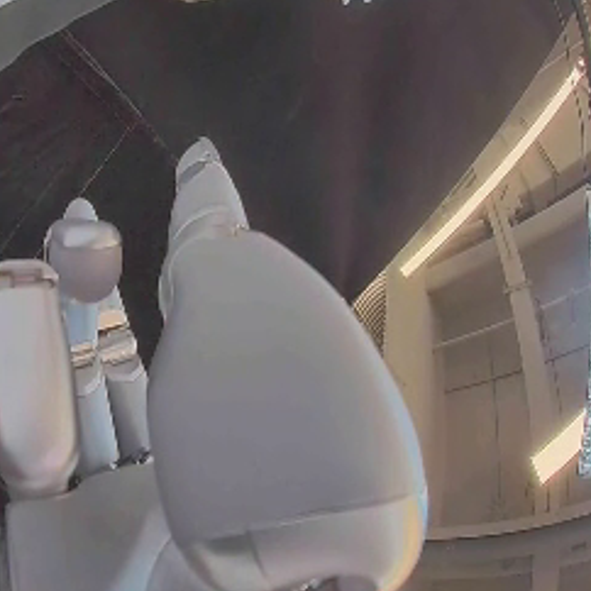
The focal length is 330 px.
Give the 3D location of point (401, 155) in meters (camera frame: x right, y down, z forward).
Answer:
(0.337, -0.325, 0.970)

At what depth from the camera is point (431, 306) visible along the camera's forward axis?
311.2cm

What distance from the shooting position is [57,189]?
594 millimetres

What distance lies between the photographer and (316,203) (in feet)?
3.41

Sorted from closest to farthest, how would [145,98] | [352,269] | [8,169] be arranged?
[8,169], [145,98], [352,269]

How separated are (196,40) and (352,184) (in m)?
0.57

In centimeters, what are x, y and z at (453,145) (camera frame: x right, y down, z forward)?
(51.5, -35.2, 97.2)

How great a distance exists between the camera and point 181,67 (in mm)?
727

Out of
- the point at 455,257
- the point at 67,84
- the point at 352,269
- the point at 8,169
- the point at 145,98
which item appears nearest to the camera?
the point at 8,169

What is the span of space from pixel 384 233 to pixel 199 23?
2.592 feet

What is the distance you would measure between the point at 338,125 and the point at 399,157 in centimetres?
21.7

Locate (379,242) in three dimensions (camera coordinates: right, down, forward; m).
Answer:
(0.300, -0.141, 1.169)

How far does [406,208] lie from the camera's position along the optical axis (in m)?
1.09

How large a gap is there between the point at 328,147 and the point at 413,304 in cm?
201.1

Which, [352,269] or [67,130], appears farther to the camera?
[352,269]

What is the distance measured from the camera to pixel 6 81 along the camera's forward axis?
478 millimetres

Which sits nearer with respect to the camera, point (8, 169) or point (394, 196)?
point (8, 169)

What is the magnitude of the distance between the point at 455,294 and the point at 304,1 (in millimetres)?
2845

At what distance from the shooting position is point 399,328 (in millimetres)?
2350

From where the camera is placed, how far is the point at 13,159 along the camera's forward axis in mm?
502

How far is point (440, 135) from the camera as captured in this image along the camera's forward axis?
3.101 feet

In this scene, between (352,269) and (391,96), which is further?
(352,269)

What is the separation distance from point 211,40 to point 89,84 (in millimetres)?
345
